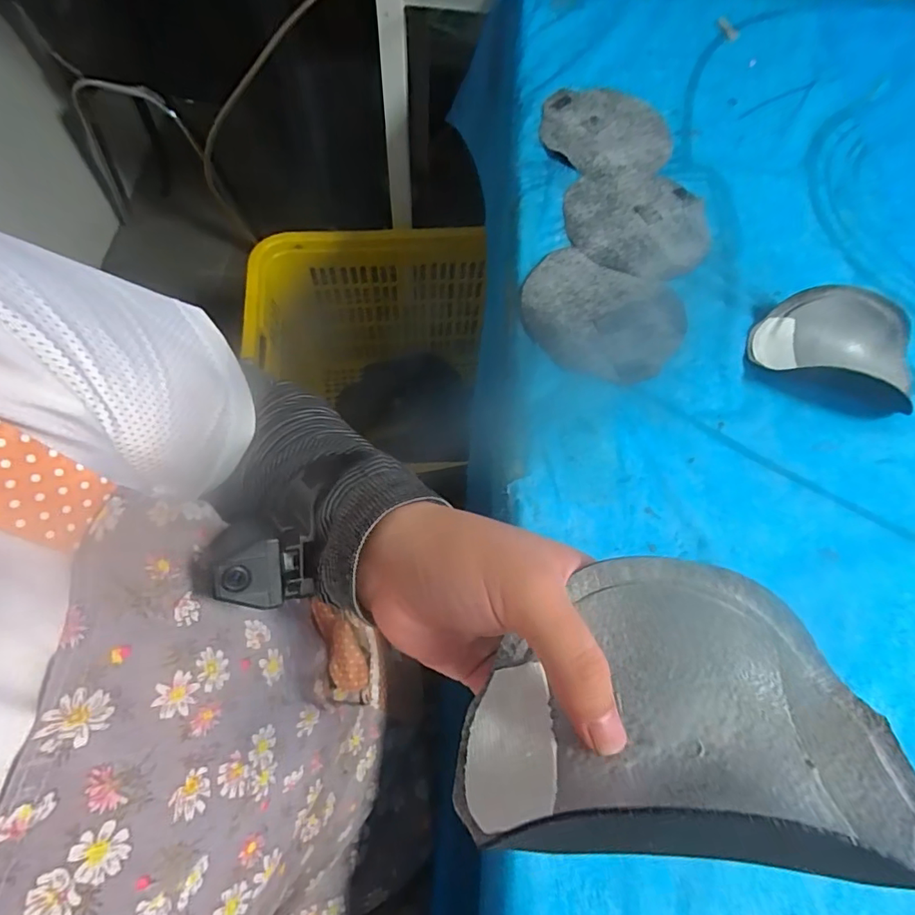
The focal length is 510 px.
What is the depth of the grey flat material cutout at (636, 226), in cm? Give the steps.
Opposite edges: (564, 227), (708, 227)
Physical span: about 14.9 cm
Span in the image = 708 - 564 = 144 px
Distance from the camera = focal length * physical span / span in the image = 510 * 14.9 / 144 = 52.8 cm
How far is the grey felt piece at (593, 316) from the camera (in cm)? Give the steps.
Opposite edges: (521, 288), (677, 350)
Physical span: about 15.6 cm
Span in the image = sqrt((677 - 521)^2 + (350 - 288)^2) = 168 px
Distance from the camera = focal length * physical span / span in the image = 510 * 15.6 / 168 = 47.4 cm
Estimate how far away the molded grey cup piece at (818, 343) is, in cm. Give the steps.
Opposite edges: (748, 332), (912, 380)
Physical span: about 15.2 cm
Span in the image = sqrt((912 - 748)^2 + (380 - 332)^2) = 171 px
Distance from the camera = focal length * physical span / span in the image = 510 * 15.2 / 171 = 45.3 cm
